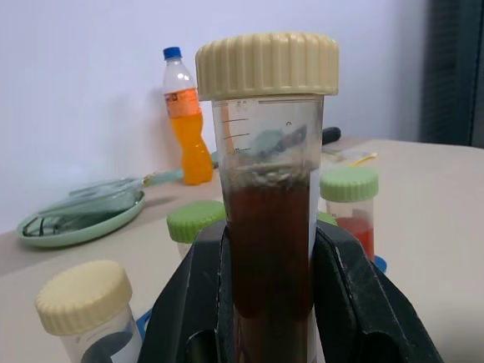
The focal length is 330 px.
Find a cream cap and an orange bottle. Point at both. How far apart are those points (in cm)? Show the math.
Cream cap: at (91, 292), depth ~ 12.6 cm
Orange bottle: at (184, 108), depth ~ 58.9 cm
Offset across the image ~ 20.4 cm
Depth offset = 58.9 - 12.6 = 46.3 cm
Straight-line distance = sqrt(offset across the image**2 + depth offset**2) = sqrt(20.4**2 + 46.3**2) = 50.6 cm
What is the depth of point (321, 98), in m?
0.075
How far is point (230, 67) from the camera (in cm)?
6.6
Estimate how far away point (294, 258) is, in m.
0.080
